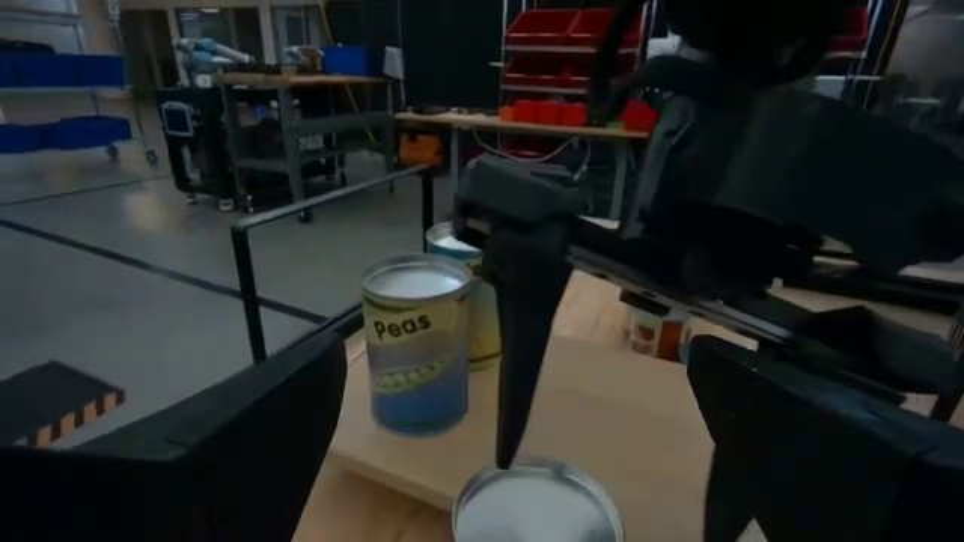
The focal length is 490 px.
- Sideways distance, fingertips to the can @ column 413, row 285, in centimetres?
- 5.4 centimetres to the left
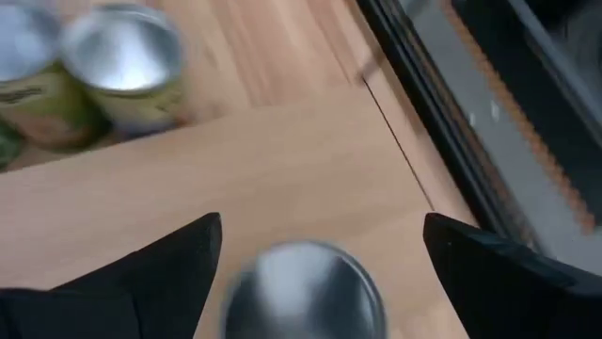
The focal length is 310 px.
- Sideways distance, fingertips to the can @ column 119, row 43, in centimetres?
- 12.1 centimetres to the left
